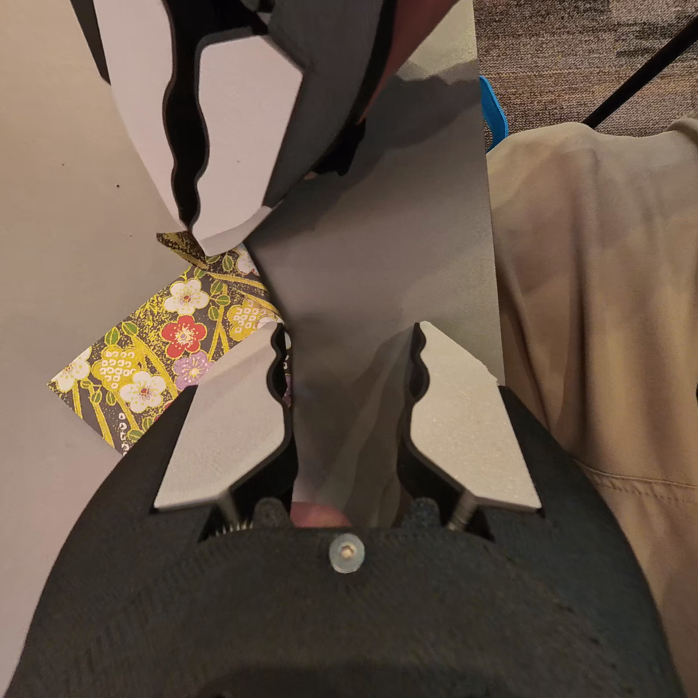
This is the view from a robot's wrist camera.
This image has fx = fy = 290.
what is distance of the folded paper at <151, 358> to the camera
Report lengths in meters. -> 0.139 meters
Depth estimate for the pale table at <56, 189>, please. Report lengths in meters. -> 0.147 meters
Checking: how far is the point at <71, 163> from my camera right now? Report lengths in meters. -> 0.148 meters
Depth to the point at <524, 291>, please. Report lengths in meters. -> 0.187 meters
I need to know which is nearer the camera, the point at <364, 656> or the point at <165, 454>. -> the point at <364, 656>
Camera-to-point at <109, 422> range? Report lengths in meters. -> 0.136 meters
How far off is the point at <237, 352> from whoever took this picture? Report lengths in meters. -> 0.105 meters
